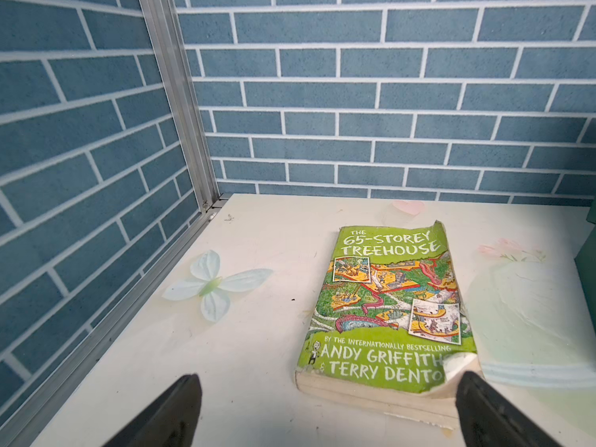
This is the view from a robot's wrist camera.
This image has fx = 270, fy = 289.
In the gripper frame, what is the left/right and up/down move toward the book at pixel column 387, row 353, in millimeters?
Right: 45 millimeters; down: 81 millimeters
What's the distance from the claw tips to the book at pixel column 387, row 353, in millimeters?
Approximately 119 millimeters
